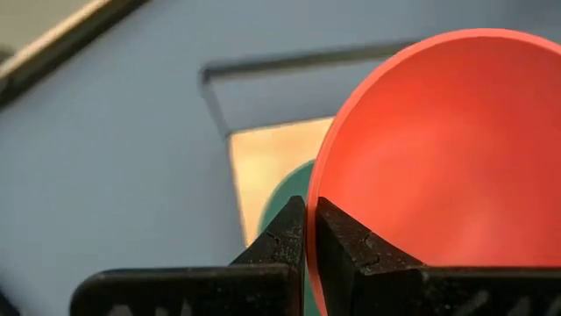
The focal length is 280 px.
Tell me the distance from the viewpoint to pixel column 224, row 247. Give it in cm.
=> 32.8
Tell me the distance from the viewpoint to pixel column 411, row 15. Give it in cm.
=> 43.8
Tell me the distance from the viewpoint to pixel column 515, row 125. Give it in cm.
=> 13.0
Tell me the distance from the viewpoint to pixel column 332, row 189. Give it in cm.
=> 12.4
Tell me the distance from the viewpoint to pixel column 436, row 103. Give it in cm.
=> 12.8
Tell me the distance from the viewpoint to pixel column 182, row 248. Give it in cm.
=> 32.2
